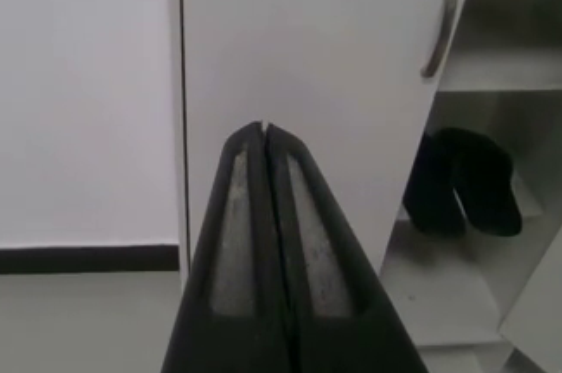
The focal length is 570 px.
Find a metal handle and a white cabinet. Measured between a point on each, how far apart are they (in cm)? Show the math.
Metal handle: pixel (443, 31), depth ≈ 51.6 cm
White cabinet: pixel (325, 75), depth ≈ 54.7 cm
Gap in the image plane ≈ 10.8 cm
Depth gap = 54.7 - 51.6 = 3.1 cm
Total distance = sqrt(gap in the image plane^2 + depth gap^2) = sqrt(10.8^2 + 3.1^2) = 11.2 cm
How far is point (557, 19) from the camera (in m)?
0.780
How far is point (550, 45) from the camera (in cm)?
73.4
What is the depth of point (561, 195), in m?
0.768
